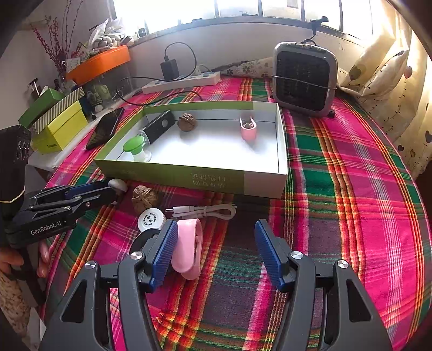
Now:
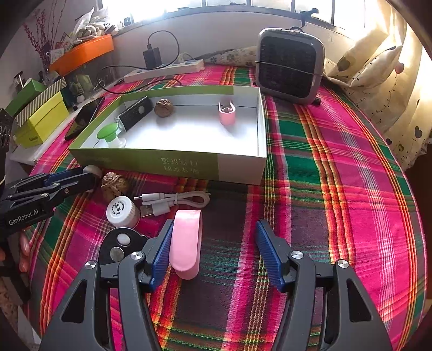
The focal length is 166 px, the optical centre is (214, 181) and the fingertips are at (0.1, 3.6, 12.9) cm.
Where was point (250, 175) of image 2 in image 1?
[272, 189]
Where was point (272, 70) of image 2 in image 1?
[288, 84]
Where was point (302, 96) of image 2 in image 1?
[318, 110]
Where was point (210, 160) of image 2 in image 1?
[236, 176]
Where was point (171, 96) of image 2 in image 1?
[193, 110]
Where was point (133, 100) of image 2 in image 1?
[156, 113]
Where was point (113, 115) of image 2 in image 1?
[137, 128]
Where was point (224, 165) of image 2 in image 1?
[249, 181]
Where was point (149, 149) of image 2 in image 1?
[178, 165]
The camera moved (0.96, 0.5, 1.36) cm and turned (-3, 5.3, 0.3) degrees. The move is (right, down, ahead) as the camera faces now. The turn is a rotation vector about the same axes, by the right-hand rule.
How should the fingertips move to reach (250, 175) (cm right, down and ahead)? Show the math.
In image 1: (272, 189)
Lens distortion: small
Without the rotation = (272, 189) rotated by (3, -5.3, -0.3) degrees = (255, 180)
Shift in x = 255 - 250 = 5 px, too small to triangulate
Depth by eye ~ 13.8 cm
Right of the camera = (x - centre x) * depth / focal length = (250 - 214) * 13.8 / 166 = 3.0 cm
Down from the camera = (y - centre y) * depth / focal length = (175 - 181) * 13.8 / 166 = -0.5 cm
From the fingertips = (right, down, depth) - fingertips = (3.0, -0.5, 13.8) - (0.1, 3.6, 12.9) = (2.9, -4.1, 0.9) cm
Between the fingers? no
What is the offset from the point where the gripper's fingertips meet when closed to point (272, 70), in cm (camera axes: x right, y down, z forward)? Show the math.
In image 1: (288, 84)
Lens distortion: too large to triangulate
Depth by eye ~ 22.1 cm
Right of the camera ~ 9.6 cm
Down from the camera ~ -18.6 cm
From the fingertips = (right, down, depth) - fingertips = (9.6, -18.6, 22.1) - (0.1, 3.6, 12.9) = (9.5, -22.2, 9.2) cm
Between the fingers? no
